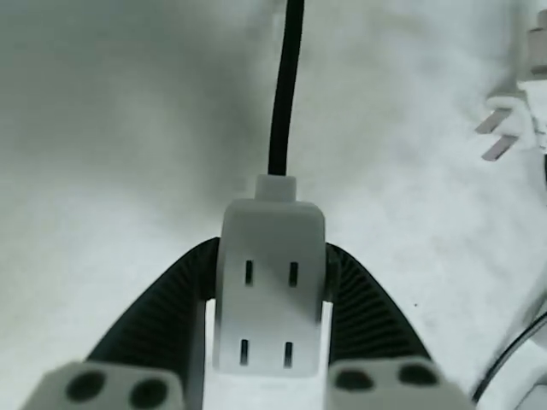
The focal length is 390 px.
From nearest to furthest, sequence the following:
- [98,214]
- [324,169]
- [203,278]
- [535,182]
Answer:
[203,278] < [98,214] < [324,169] < [535,182]

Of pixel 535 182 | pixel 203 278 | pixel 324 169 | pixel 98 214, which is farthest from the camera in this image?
pixel 535 182

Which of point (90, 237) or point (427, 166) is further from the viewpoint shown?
point (427, 166)

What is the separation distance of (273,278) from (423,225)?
0.112 meters

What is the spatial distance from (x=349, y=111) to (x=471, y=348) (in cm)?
17.9

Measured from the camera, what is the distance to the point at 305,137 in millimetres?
153

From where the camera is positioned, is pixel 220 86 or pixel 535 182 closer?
pixel 220 86

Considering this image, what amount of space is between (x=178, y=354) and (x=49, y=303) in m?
0.077

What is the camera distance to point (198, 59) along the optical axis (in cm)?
12.8

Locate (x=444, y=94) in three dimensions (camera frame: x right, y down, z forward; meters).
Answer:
(0.079, -0.047, 0.175)

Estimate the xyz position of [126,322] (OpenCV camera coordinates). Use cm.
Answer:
(-3.3, 2.9, 9.2)

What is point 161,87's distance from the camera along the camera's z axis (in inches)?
4.99

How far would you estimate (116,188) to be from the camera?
5.22 inches

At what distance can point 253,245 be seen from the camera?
112mm

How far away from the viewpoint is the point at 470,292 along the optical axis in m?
0.223

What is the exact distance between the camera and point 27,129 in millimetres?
117

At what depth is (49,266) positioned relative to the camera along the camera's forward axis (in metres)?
0.133

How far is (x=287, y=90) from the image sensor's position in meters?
0.126

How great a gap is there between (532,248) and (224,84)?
20.9 centimetres

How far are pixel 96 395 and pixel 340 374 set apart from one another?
4.6 cm

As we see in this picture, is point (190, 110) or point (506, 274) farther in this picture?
point (506, 274)

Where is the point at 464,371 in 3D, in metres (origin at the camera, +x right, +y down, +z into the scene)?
(0.124, 0.109, 0.247)
